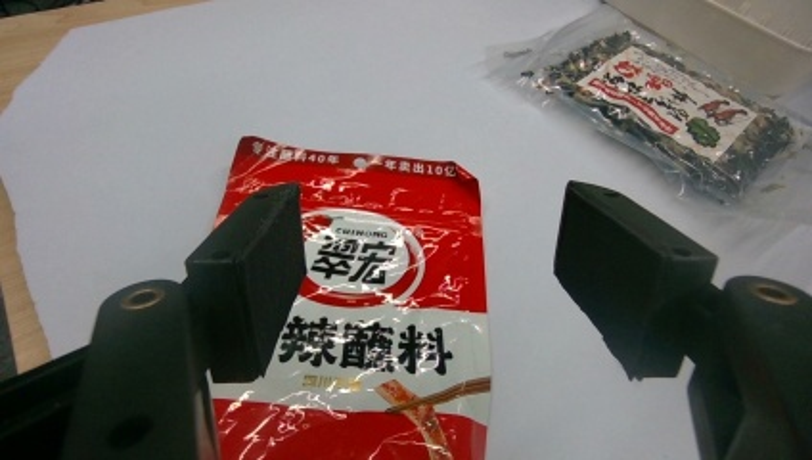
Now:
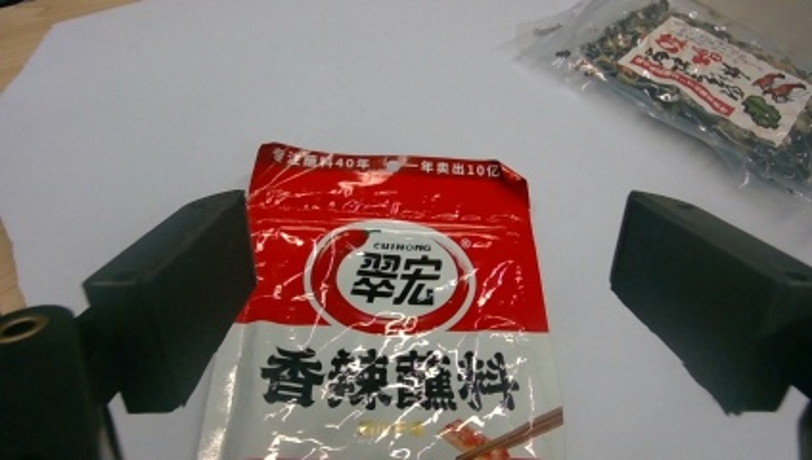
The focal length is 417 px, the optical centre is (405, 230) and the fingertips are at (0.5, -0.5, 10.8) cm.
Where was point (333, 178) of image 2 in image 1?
[304, 171]
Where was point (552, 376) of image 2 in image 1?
[485, 350]
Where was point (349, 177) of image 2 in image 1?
[319, 170]
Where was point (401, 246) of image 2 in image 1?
[360, 232]
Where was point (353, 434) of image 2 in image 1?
[298, 386]
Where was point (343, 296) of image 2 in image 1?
[304, 271]
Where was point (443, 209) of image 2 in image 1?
[401, 203]
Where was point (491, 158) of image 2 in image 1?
[449, 160]
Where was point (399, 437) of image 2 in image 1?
[338, 391]
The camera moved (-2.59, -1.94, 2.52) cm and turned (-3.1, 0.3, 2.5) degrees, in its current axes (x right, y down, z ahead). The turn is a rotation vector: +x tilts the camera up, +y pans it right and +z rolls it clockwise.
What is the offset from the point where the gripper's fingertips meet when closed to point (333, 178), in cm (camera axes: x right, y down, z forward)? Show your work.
Same point in image 1: (304, 171)
Lens distortion: small
With the camera's turn undone = (304, 171) rotated by (3.1, -0.3, -2.5) degrees = (298, 152)
Parallax in x = 298 - 333 = -35 px
Pixels from centre = 298 - 405 = -107 px
Depth = (focal length * move right - pixels from centre * move ahead) / parallax = (417 * (-2.59) - (-107) * 2.52) / (-35) = (-1080.03 - (-269.64)) / (-35) = -810.39 / (-35) = 23.2 cm
Right of the camera = (x - centre x) * depth / focal length = (333 - 405) * 23.2 / 417 = -4.0 cm
Down from the camera = (y - centre y) * depth / focal length = (178 - 230) * 23.2 / 417 = -2.9 cm
From the fingertips = (right, down, depth) - fingertips = (-4.0, -2.9, 23.2) - (0.5, -0.5, 10.8) = (-4.5, -2.4, 12.4) cm
Between the fingers? no
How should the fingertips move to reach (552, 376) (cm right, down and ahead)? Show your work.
Same point in image 1: (485, 350)
Lens distortion: small
With the camera's turn undone = (485, 350) rotated by (3.1, -0.3, -2.5) degrees = (486, 322)
Parallax in x = 486 - 552 = -66 px
Pixels from centre = 486 - 405 = 81 px
Depth = (focal length * move right - pixels from centre * move ahead) / parallax = (417 * (-2.59) - 81 * 2.52) / (-66) = (-1080.03 - 204.12) / (-66) = -1284.15 / (-66) = 19.5 cm
Right of the camera = (x - centre x) * depth / focal length = (552 - 405) * 19.5 / 417 = 6.9 cm
Down from the camera = (y - centre y) * depth / focal length = (376 - 230) * 19.5 / 417 = 6.8 cm
From the fingertips = (right, down, depth) - fingertips = (6.9, 6.8, 19.5) - (0.5, -0.5, 10.8) = (6.4, 7.3, 8.7) cm
Between the fingers? no
